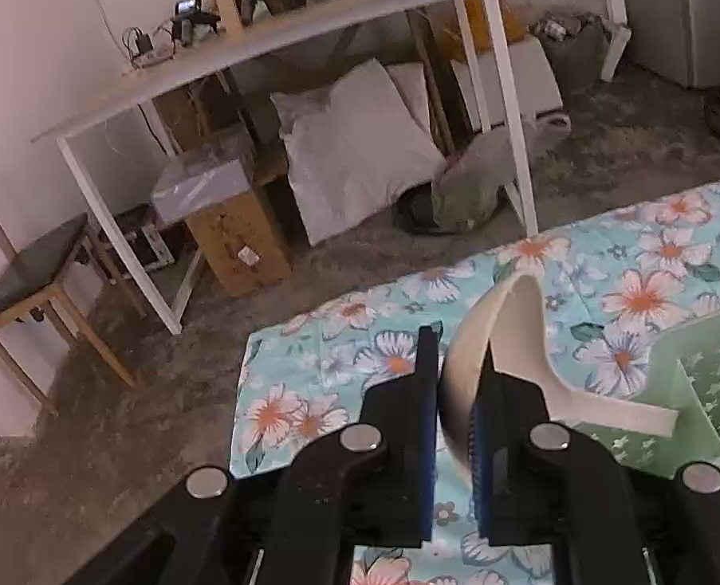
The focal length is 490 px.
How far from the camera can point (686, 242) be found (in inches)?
13.69

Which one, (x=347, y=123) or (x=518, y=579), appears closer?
(x=518, y=579)

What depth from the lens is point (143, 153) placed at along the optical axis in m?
2.206

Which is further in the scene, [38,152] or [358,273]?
[38,152]

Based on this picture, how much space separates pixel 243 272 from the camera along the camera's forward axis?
143.8cm

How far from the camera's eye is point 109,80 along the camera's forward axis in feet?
6.587

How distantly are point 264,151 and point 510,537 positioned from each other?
151.0 centimetres

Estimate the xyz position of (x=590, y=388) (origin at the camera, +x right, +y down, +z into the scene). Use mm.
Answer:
(152, 69, 302)

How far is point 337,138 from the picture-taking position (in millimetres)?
1438

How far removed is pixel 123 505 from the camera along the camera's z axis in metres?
0.986

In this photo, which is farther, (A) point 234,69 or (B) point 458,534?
(A) point 234,69

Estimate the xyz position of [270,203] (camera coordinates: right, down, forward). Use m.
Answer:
(-0.275, -0.262, 1.459)

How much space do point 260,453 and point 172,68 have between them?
2.978ft

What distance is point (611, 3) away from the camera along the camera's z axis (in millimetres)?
1642

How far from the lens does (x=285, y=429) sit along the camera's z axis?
0.383 m

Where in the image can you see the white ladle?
(528, 367)

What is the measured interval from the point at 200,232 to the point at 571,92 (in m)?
1.547

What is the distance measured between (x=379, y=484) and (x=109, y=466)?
1282 mm
